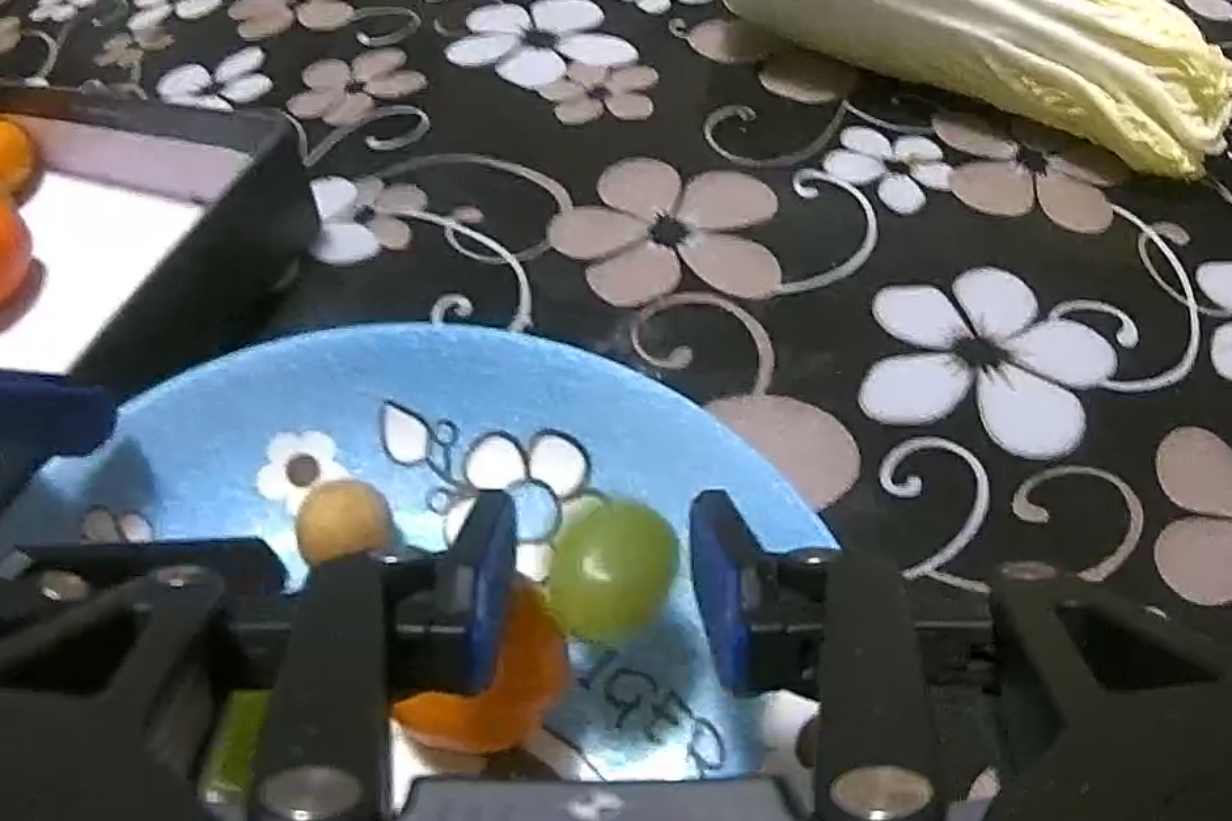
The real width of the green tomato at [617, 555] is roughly 18 mm.
